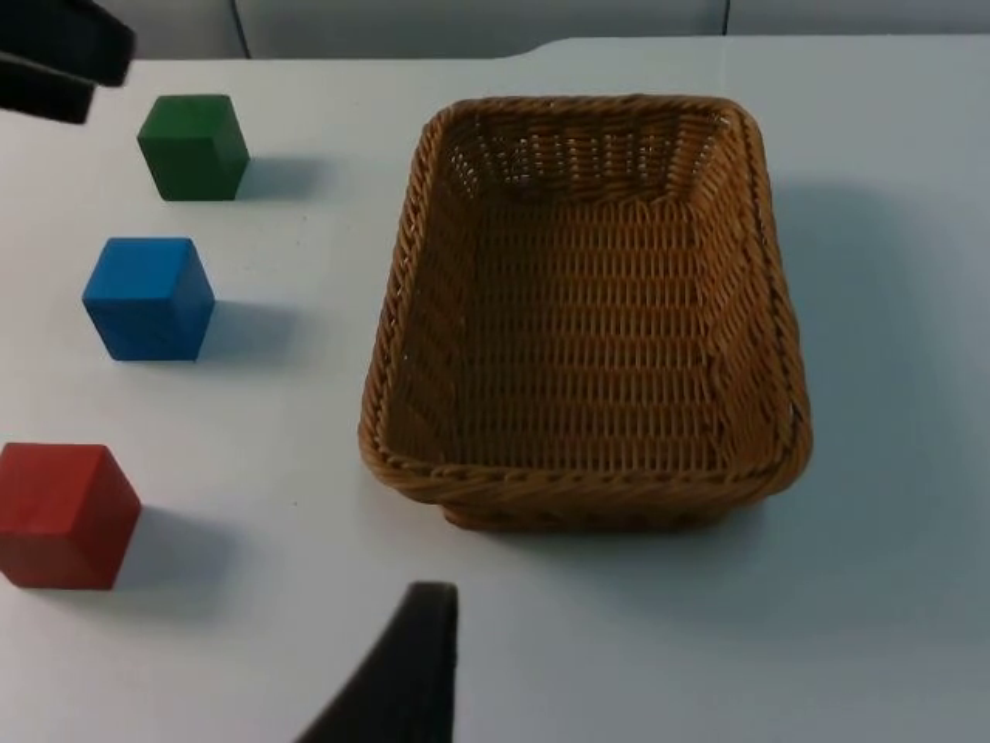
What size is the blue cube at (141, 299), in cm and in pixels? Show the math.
True size ≈ 7.5 cm
Edges: (82, 299), (214, 299)
Size in pixels = 214 - 82 = 132 px
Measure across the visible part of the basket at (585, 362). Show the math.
True size ≈ 19.6 cm
Edges: (382, 313), (792, 313)
Size in pixels = 792 - 382 = 410 px
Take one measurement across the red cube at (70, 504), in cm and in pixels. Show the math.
True size ≈ 6.6 cm
Edges: (70, 445), (70, 587)
Size in pixels = 587 - 445 = 142 px
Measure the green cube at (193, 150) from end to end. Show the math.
True size ≈ 6.9 cm
Edges: (193, 95), (193, 200)
Size in pixels = 200 - 95 = 105 px
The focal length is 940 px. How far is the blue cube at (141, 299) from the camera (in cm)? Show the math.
Depth = focal length * true size / size in pixels = 940 * 7.5 / 132 = 53.4 cm
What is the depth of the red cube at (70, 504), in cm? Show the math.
Depth = focal length * true size / size in pixels = 940 * 6.6 / 142 = 43.7 cm
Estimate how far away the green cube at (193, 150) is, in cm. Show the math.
Depth = focal length * true size / size in pixels = 940 * 6.9 / 105 = 61.8 cm
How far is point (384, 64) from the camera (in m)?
0.745
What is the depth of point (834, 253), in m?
0.569
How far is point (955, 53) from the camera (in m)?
0.704
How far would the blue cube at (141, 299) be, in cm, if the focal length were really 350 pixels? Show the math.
Depth = focal length * true size / size in pixels = 350 * 7.5 / 132 = 19.9 cm
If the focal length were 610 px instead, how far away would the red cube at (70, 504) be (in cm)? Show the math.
Depth = focal length * true size / size in pixels = 610 * 6.6 / 142 = 28.4 cm
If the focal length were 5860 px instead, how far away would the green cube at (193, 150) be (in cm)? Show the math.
Depth = focal length * true size / size in pixels = 5860 * 6.9 / 105 = 385.1 cm
